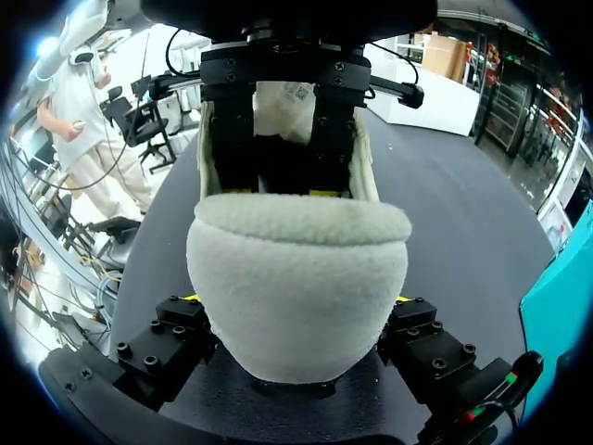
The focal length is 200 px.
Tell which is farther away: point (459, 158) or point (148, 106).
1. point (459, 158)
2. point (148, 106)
2
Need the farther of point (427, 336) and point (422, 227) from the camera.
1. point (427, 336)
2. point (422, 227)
2
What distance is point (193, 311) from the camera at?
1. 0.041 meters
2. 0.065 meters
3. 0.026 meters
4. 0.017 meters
2
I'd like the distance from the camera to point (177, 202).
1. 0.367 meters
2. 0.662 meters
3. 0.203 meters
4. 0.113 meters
3
